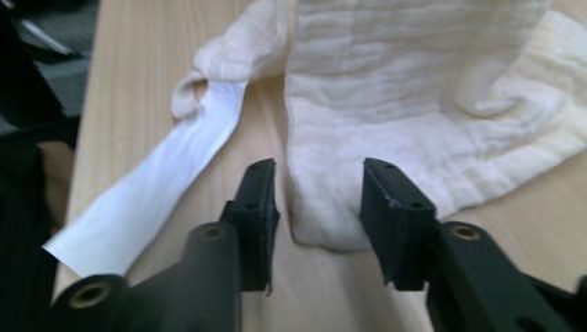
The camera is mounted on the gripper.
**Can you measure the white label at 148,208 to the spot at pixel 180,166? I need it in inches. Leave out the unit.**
0.8

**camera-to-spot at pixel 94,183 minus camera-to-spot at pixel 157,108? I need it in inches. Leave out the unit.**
-0.8

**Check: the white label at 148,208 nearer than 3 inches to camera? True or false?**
False.

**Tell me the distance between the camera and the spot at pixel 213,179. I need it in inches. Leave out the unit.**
4.8

